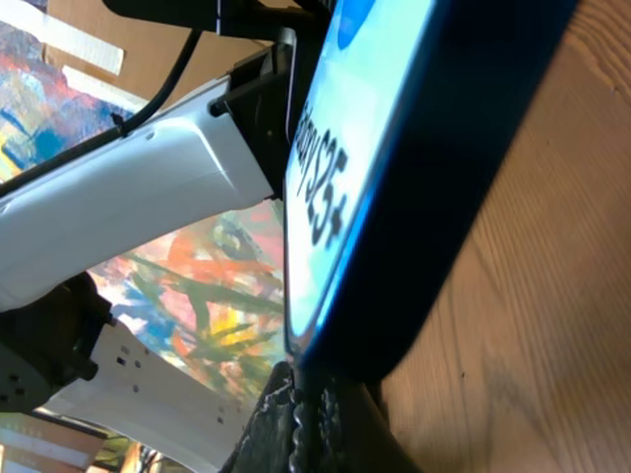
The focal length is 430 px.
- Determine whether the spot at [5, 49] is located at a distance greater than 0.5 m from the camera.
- Yes
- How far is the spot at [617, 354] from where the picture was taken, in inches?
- It's about 12.4 in away.
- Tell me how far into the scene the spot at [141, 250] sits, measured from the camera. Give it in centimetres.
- The spot at [141, 250] sits about 107.9 cm away.
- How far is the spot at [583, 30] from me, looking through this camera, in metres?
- Approximately 0.469 m.
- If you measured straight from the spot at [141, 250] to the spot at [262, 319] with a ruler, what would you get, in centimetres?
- Roughly 40.5 cm.
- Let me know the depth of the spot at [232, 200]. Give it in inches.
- Around 8.2 in.
